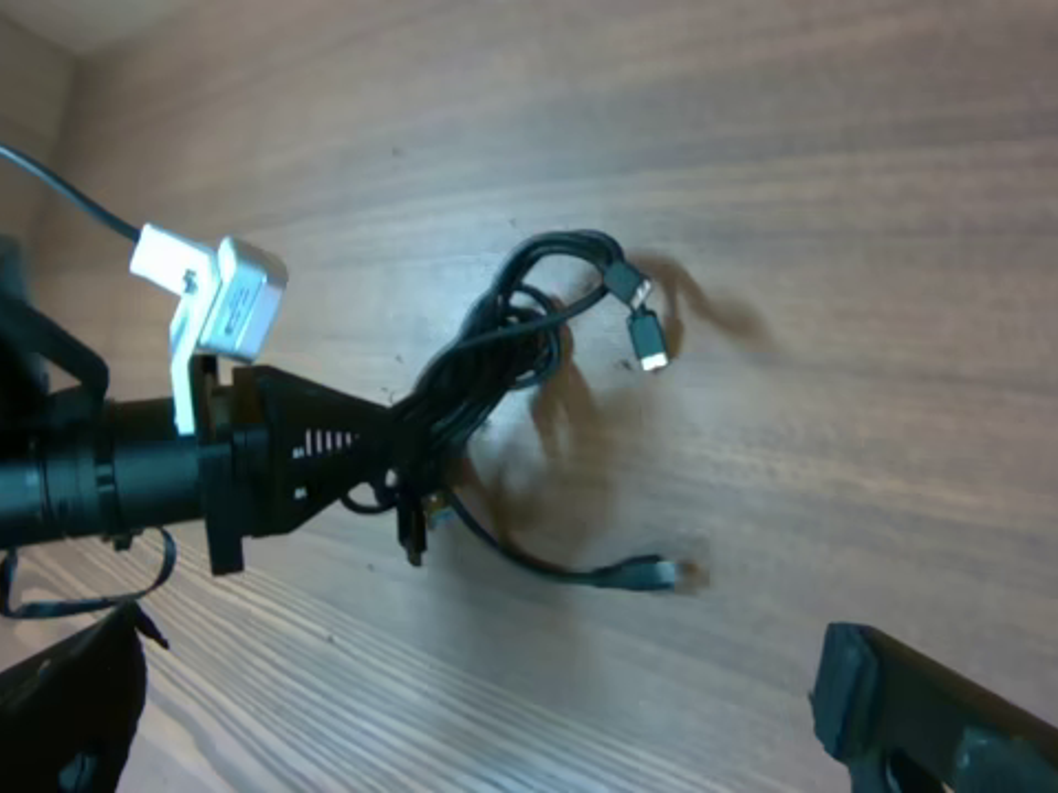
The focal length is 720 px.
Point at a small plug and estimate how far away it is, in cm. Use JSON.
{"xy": [646, 333], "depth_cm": 34.5}
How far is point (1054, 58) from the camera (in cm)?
27.8
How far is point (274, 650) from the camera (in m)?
0.471
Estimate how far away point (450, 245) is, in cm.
44.8
